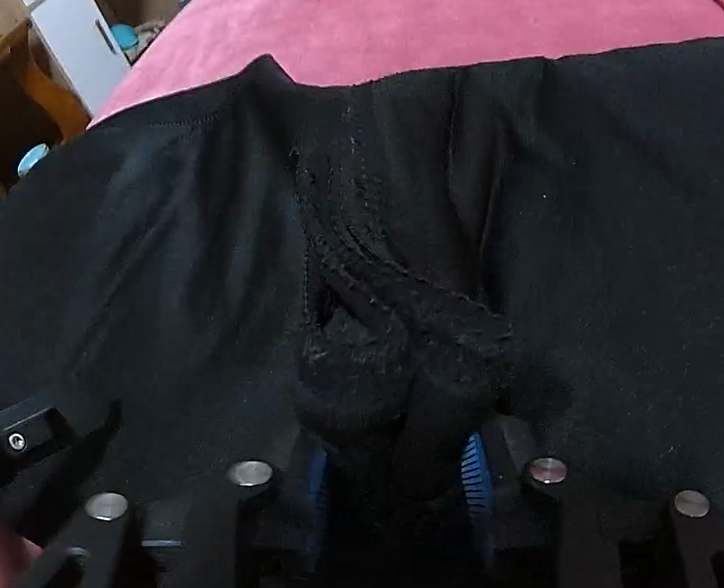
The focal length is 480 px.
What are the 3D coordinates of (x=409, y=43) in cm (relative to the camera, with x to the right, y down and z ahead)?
(2.8, -15.3, 26.6)

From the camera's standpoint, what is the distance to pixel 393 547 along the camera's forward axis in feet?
0.366

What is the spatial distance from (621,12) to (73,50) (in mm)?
1574

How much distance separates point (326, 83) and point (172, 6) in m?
2.209

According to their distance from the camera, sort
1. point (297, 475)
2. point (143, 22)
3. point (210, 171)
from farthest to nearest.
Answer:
point (143, 22) > point (210, 171) > point (297, 475)

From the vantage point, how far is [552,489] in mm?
73

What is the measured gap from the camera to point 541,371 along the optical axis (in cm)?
12.3

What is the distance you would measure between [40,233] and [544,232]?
258 mm

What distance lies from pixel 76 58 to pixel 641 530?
1695 mm

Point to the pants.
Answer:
(397, 334)

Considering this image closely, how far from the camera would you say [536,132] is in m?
0.163

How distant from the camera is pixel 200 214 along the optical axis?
19.2 centimetres

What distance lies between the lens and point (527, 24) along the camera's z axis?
0.243m

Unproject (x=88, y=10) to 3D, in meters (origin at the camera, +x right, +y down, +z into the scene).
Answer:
(-0.935, -0.912, 1.203)

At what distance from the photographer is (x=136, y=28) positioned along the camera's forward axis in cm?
171.4

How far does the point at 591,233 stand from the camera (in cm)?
14.0

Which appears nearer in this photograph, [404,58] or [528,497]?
[528,497]

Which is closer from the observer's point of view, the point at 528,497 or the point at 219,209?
the point at 528,497
